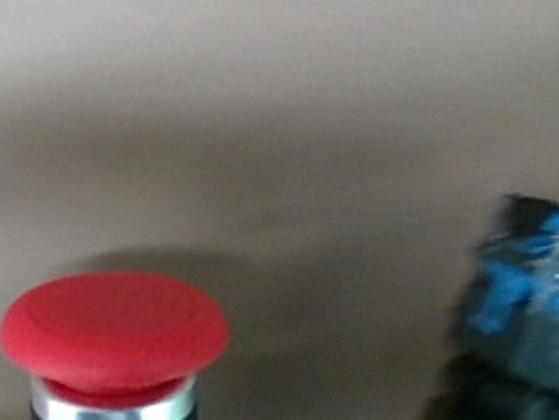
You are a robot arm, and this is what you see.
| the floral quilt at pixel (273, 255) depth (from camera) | not in frame |
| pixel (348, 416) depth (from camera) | 8.4 inches |
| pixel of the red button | (114, 328) |
